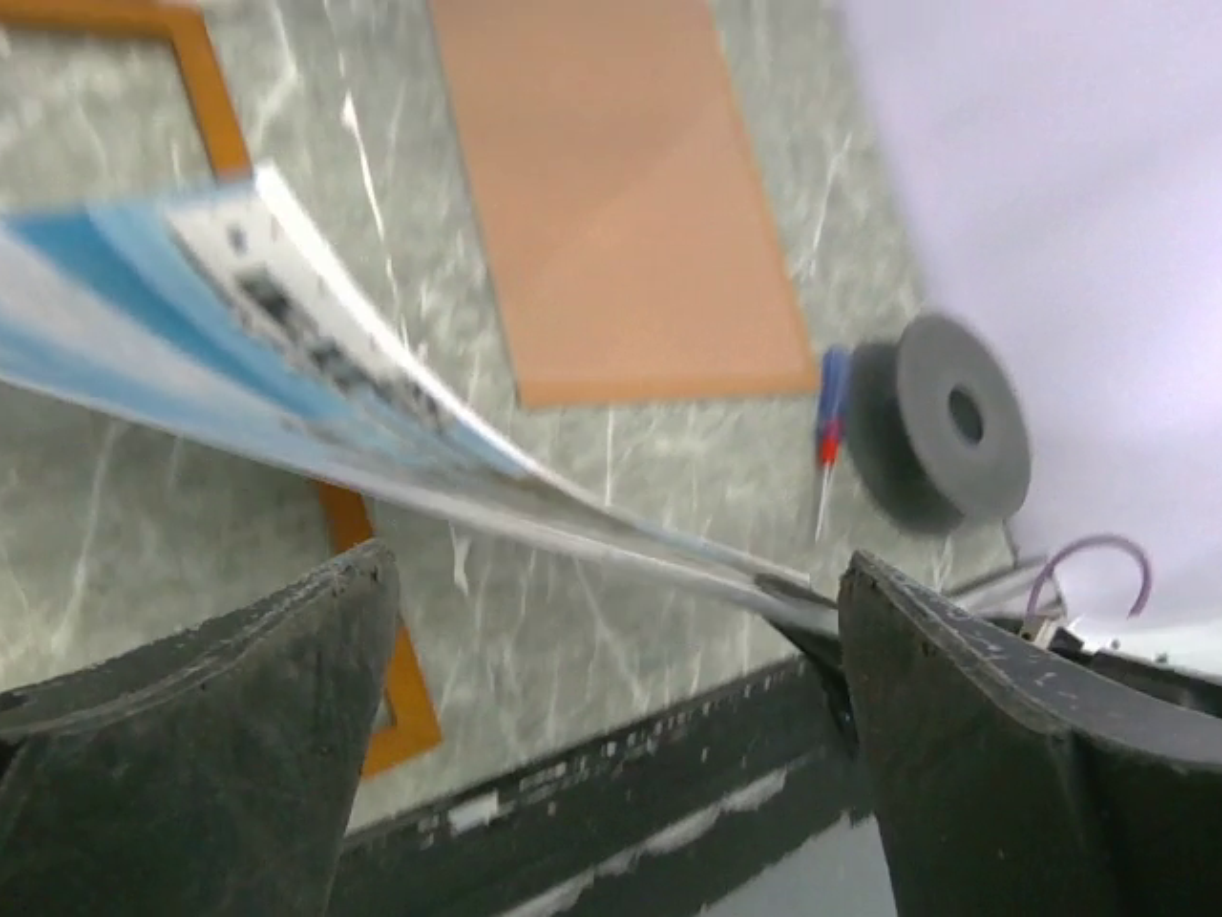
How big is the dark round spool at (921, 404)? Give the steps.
Physical size ≈ 17.0 cm
Edges: (891, 342), (978, 520)
Apparent size = sqrt((978 - 891)^2 + (520 - 342)^2) = 198 px
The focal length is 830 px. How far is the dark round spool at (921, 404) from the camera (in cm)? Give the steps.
Distance = focal length * physical size / apparent size = 830 * 17.0 / 198 = 71.3 cm
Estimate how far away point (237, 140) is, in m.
0.46
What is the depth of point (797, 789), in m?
0.58
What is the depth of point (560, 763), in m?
0.49
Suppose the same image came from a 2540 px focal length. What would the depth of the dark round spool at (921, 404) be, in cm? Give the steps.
Distance = focal length * physical size / apparent size = 2540 * 17.0 / 198 = 218.1 cm
